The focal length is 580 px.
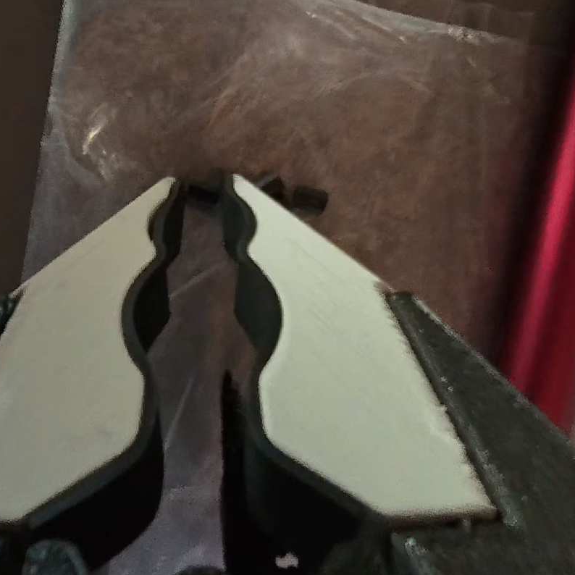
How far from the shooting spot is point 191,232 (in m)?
0.15

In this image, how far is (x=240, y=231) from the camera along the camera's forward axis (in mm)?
120

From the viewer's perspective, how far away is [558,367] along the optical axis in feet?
0.53

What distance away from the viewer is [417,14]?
6.36 inches
